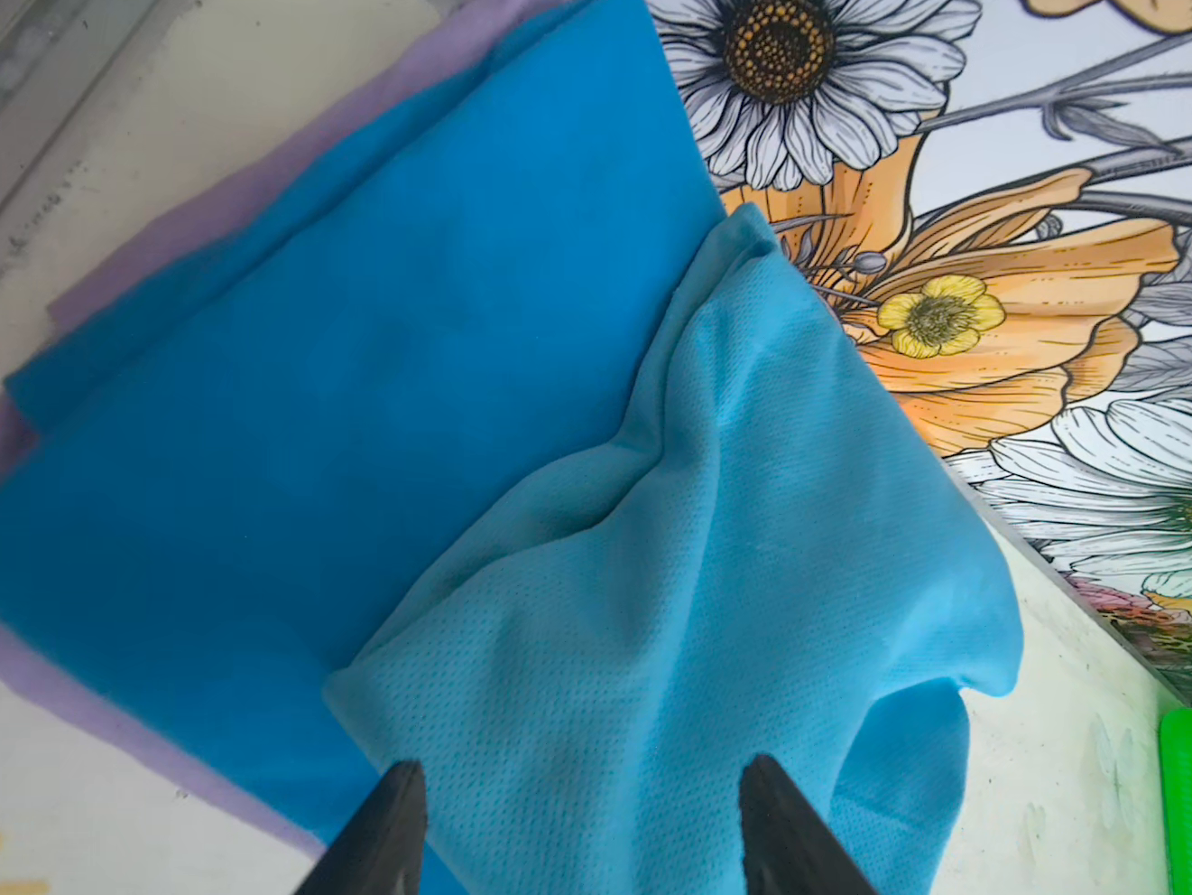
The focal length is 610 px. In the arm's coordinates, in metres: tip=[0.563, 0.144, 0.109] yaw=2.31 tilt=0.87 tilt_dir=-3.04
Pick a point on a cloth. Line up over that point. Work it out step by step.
Cloth: at (316, 393)
Where the gripper would land: (515, 769)
Gap right in the image ≈ -0.033 m
Gap up in the image ≈ 0.066 m
Image right, in the arm's axes = (cos(yaw), sin(yaw)) = (cos(2.31), sin(2.31)) = (-0.674, 0.739)
Image up, in the arm's axes = (-sin(yaw), cos(yaw)) = (-0.739, -0.674)
Move = gap right * image right + gap up * image up = -0.033 * (-0.674, 0.739) + 0.066 * (-0.739, -0.674) = (-0.027, -0.069) m
Target = tip + move = (0.563, 0.144) + (-0.027, -0.069) = (0.536, 0.075) m
Length of the move = sqrt((-0.027)^2 + (-0.069)^2) = 0.074 m
Already lined up (within 0.02 m)? 0.074 >= 0.02, so no
